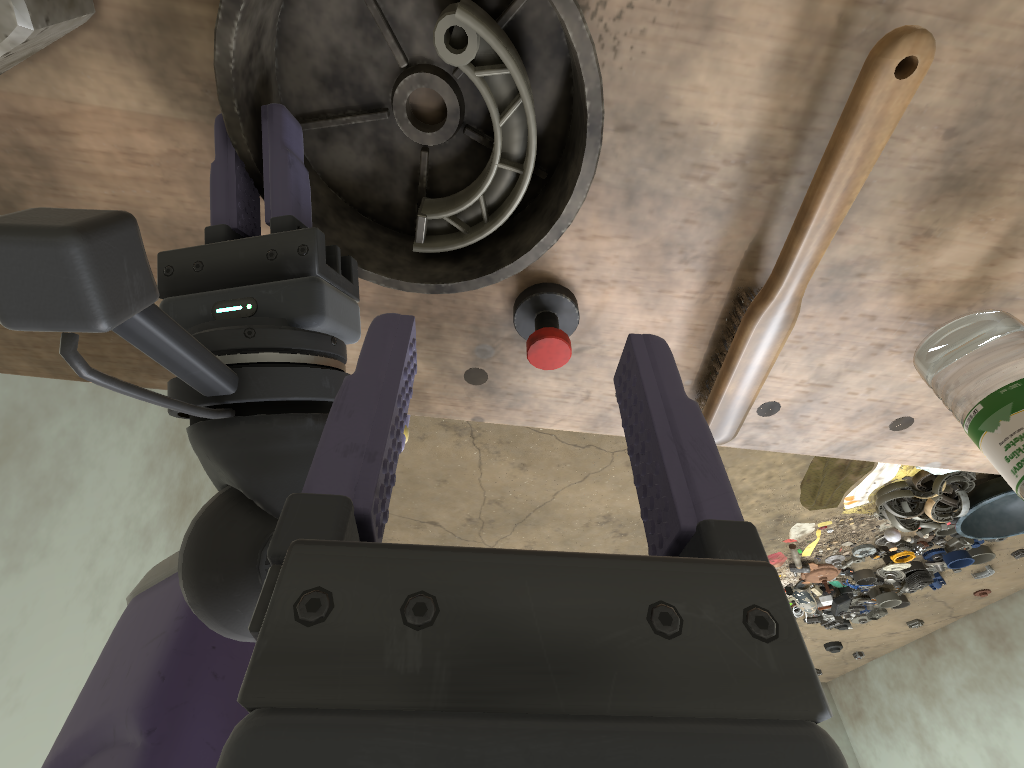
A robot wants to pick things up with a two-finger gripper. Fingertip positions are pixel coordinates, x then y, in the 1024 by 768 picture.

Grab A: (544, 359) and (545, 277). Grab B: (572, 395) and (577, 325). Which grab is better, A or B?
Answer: A

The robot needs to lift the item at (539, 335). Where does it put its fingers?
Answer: [[509, 324], [583, 318]]

